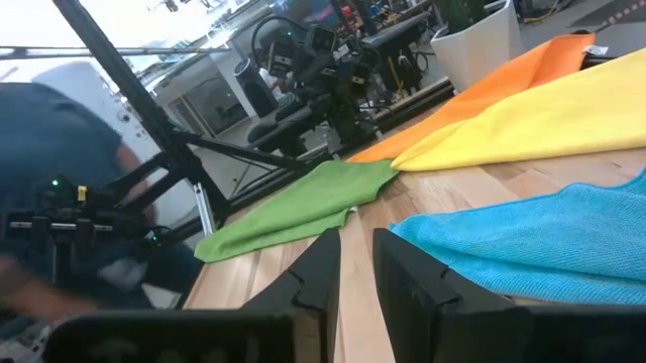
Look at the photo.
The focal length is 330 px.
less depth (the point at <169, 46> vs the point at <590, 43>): point at <590, 43>
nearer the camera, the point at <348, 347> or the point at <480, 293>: point at <480, 293>
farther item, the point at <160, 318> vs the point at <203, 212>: point at <203, 212>
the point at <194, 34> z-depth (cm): 411
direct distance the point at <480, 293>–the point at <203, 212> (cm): 74
